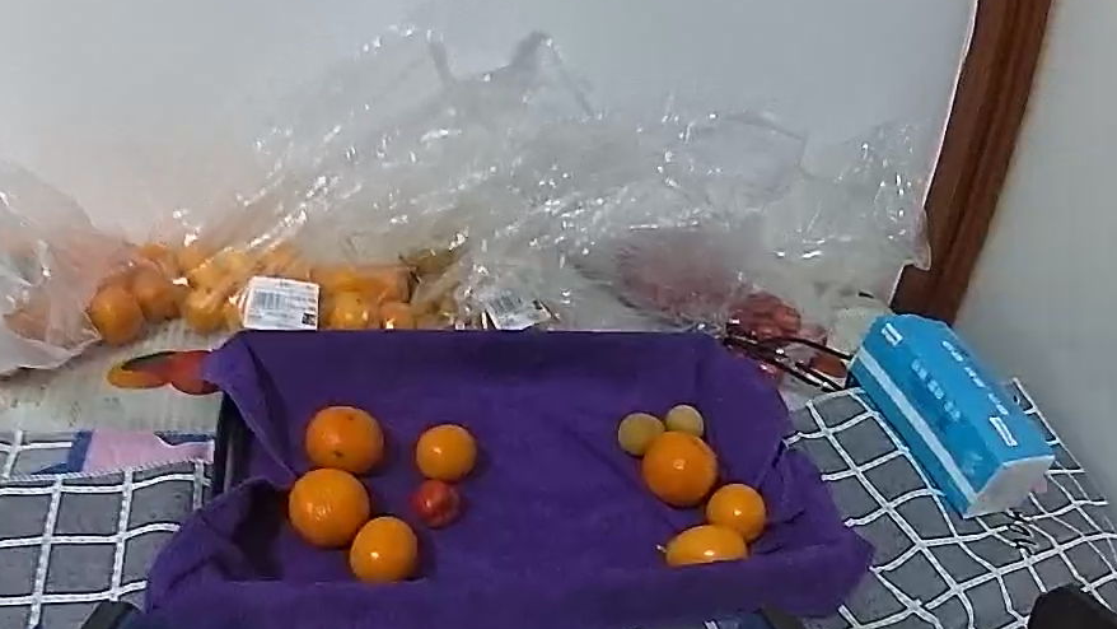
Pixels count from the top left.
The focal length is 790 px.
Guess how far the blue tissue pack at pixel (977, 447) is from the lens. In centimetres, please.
Approximately 42.3 centimetres.
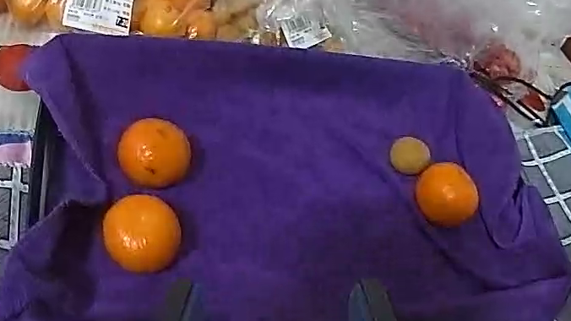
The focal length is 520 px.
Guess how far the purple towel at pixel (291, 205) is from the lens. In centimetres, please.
Approximately 32.1 centimetres.
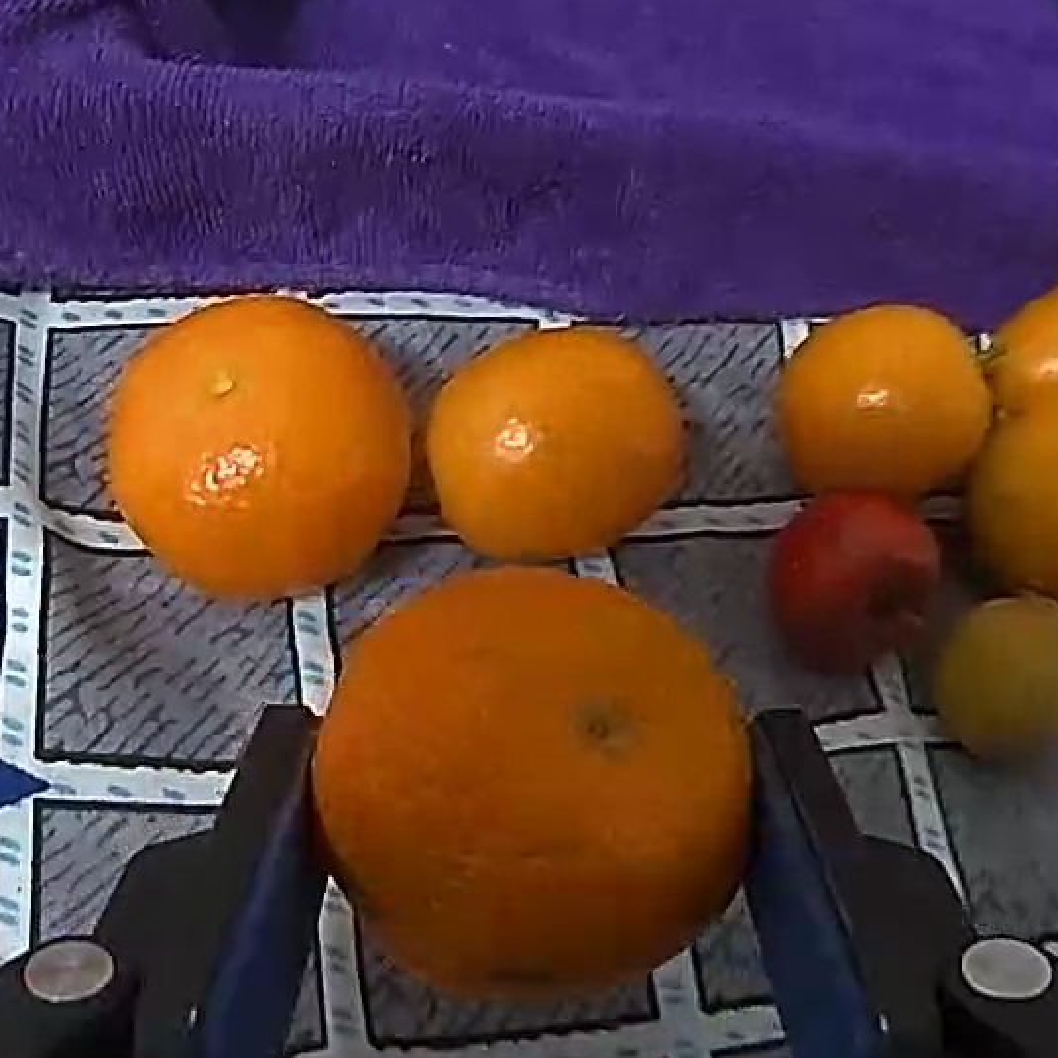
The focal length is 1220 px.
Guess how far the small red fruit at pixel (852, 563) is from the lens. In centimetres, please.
Approximately 16.3 centimetres.
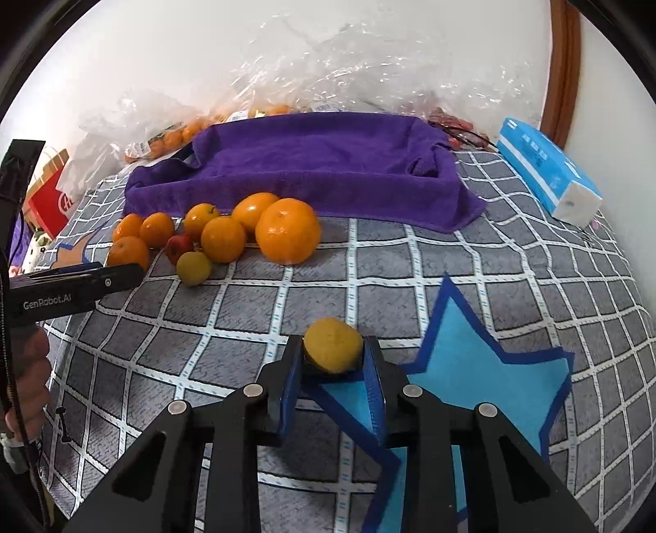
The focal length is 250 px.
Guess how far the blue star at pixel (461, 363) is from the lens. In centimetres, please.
Approximately 11.5 centimetres.
